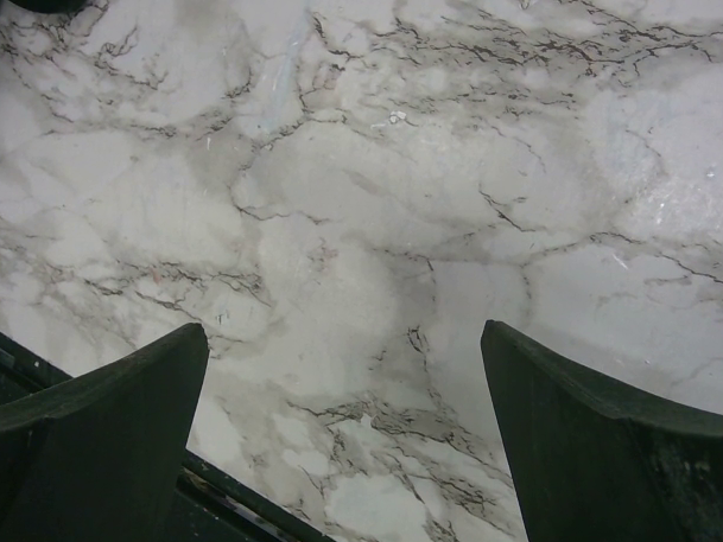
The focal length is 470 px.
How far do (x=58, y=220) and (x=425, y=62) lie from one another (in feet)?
0.787

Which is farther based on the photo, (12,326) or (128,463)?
(12,326)

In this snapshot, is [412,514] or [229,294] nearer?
[412,514]

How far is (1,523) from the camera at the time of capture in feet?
0.216

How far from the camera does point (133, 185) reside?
265mm

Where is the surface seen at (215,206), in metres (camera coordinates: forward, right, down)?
(0.248, -0.078, -0.034)

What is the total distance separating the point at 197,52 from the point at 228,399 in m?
0.187

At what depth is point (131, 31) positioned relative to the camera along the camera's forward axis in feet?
0.832

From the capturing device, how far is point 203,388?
0.870ft

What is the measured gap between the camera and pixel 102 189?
10.76 inches

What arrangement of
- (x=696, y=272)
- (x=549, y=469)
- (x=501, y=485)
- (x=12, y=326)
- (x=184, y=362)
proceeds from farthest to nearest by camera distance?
(x=12, y=326) → (x=501, y=485) → (x=696, y=272) → (x=184, y=362) → (x=549, y=469)

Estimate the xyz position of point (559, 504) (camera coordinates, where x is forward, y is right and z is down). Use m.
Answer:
(0.093, 0.040, 0.047)

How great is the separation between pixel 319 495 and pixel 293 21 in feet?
0.790

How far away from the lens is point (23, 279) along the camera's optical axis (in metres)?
0.305

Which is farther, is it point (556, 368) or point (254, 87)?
point (254, 87)

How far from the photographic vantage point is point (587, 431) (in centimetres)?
8.1

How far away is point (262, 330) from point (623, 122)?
191mm

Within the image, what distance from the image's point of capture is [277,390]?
0.817 feet

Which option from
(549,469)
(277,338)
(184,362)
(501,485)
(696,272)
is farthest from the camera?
(277,338)

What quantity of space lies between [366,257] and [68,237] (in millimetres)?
195

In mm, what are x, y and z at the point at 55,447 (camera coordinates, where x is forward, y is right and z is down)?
(76, -51, 29)

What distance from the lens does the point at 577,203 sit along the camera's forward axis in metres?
0.190
